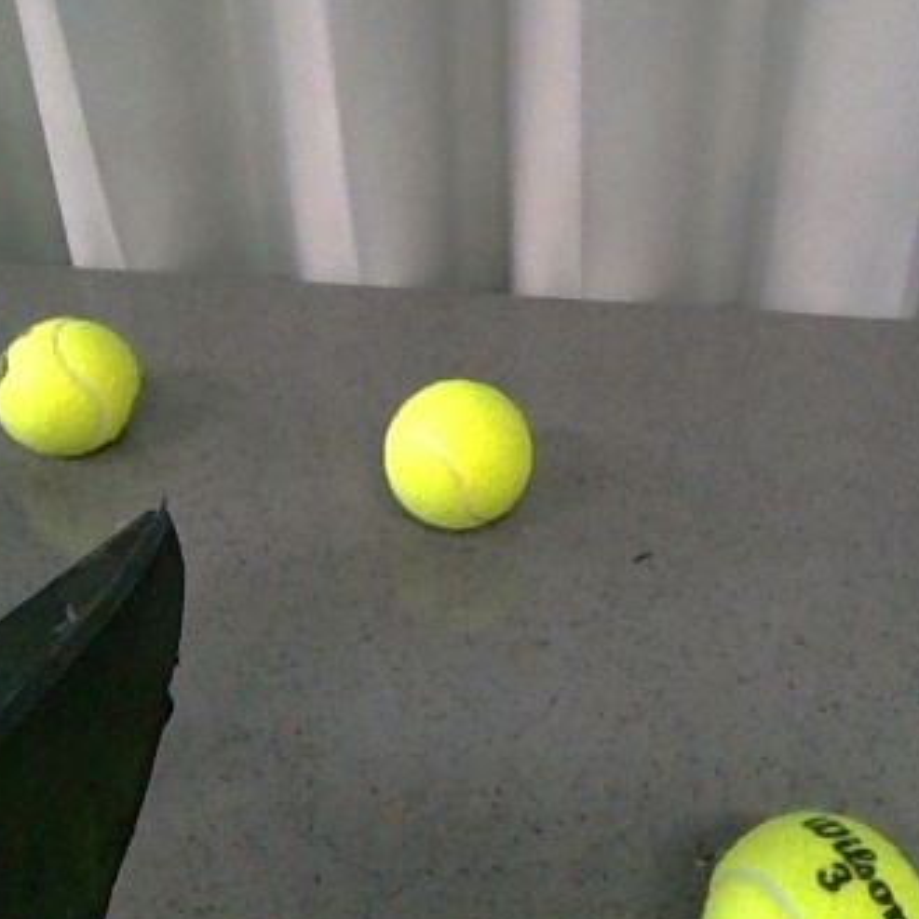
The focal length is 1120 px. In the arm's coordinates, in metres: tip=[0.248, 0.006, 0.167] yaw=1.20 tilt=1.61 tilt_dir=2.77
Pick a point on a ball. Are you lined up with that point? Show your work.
Ball: at (822, 895)
Going straight down, the gripper lands: below the picture
Offset right in the picture ≈ 0.066 m
Offset up in the picture ≈ 0.118 m
Picture right, in the arm's axes = (cos(yaw), sin(yaw)) = (cos(1.20), sin(1.20)) = (0.362, 0.932)
Picture up, in the arm's axes = (-sin(yaw), cos(yaw)) = (-0.932, 0.362)
Move = offset right · picture right + offset up · picture up = 0.066 · (0.362, 0.932) + 0.118 · (-0.932, 0.362) = (-0.086, 0.104) m
Target = tip + move = (0.248, 0.006) + (-0.086, 0.104) = (0.162, 0.110) m
Distance to move = √((-0.086)² + 0.104²) = 0.135 m
Lined up (within 0.02 m)? 0.135 ≥ 0.02, so no
